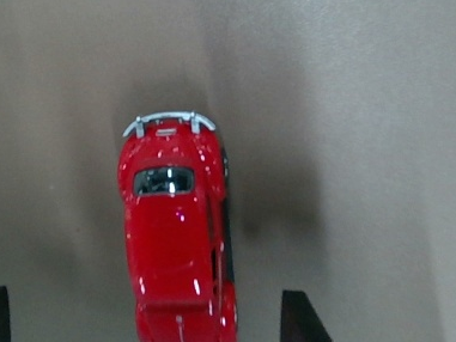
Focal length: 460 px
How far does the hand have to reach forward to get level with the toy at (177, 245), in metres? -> 0.021 m along the approach axis.
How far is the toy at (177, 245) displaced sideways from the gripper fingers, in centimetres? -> It's 1.0 cm to the right.
